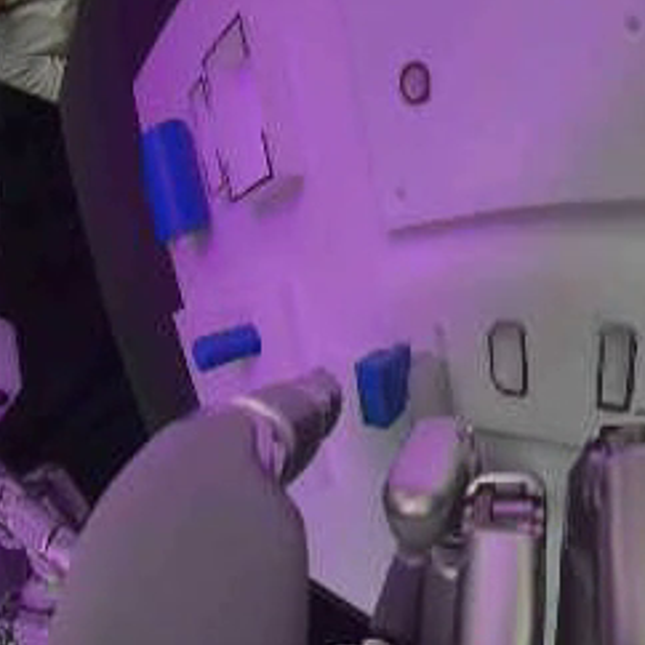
Prompt: distance from camera to the point at x=355, y=107?
Response: 138 millimetres

Prompt: Please determine how far apart the point at x=627, y=118 and the point at x=641, y=275 are.
Response: 36 millimetres

Prompt: please estimate depth for the point at x=334, y=563
Response: 233 millimetres

Prompt: For this image, determine the depth of the point at x=627, y=118.
Response: 75 millimetres

Prompt: Find the depth of the point at x=294, y=233.
Response: 177 millimetres

Prompt: For the point at x=246, y=241 and the point at x=641, y=275, how much farther from the camera is the first?
Response: 121 millimetres

Prompt: Give me the depth of the point at x=417, y=54.
Response: 113 millimetres

